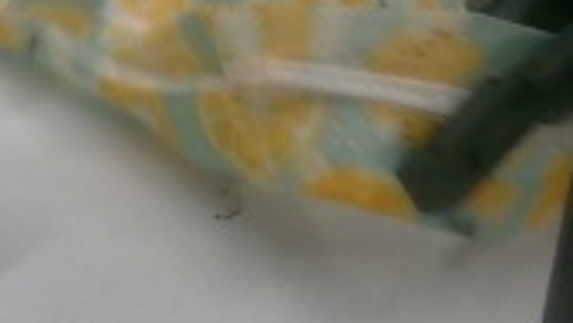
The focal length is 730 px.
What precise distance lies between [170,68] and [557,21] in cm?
12.2

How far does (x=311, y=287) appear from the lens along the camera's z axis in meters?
0.236

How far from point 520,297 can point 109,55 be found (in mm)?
170

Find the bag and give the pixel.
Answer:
[230,18]

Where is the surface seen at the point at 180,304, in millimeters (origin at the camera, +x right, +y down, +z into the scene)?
(-32, 43, 216)

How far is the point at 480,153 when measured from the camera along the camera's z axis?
0.698ft

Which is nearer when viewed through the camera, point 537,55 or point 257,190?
point 537,55

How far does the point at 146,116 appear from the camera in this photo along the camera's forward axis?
269 mm

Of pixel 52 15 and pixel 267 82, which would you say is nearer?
pixel 267 82

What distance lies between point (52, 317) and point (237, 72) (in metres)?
0.094

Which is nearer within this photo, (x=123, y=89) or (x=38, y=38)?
(x=123, y=89)

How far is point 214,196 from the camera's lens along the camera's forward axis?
0.268 metres

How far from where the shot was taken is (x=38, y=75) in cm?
32.6

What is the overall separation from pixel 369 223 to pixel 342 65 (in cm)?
7.1

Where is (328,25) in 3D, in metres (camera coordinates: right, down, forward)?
(0.011, -0.041, 0.225)

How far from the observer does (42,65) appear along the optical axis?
33.0 centimetres

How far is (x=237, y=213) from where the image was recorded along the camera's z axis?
0.263 meters

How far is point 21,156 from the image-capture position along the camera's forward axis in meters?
0.267
